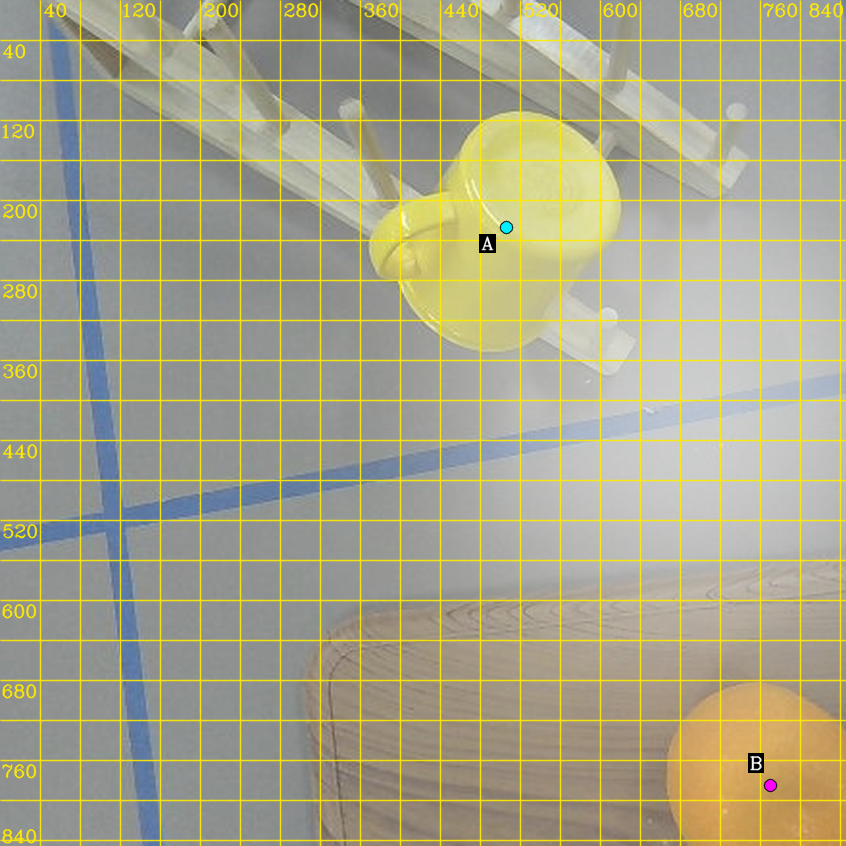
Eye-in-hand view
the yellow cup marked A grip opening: 65 mm
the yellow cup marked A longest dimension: 96 mm
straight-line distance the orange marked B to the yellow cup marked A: 225 mm
